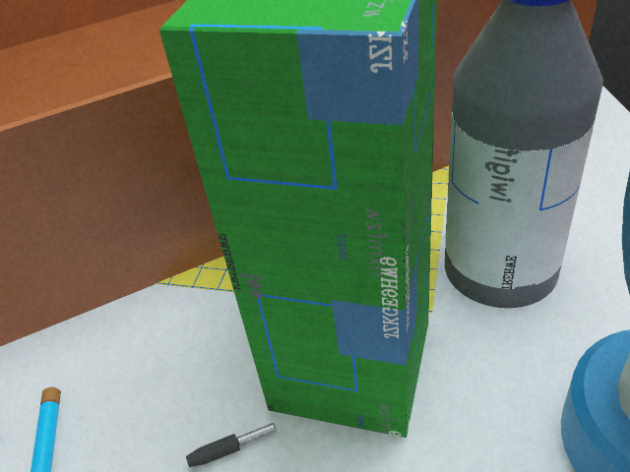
point-to-point distance the plug @ (x=225, y=445)–the box @ (x=319, y=190): 143 millimeters.
viewer distance to pixel (x=148, y=141): 311 millimeters.
viewer distance to the box @ (x=319, y=190): 193 millimeters.
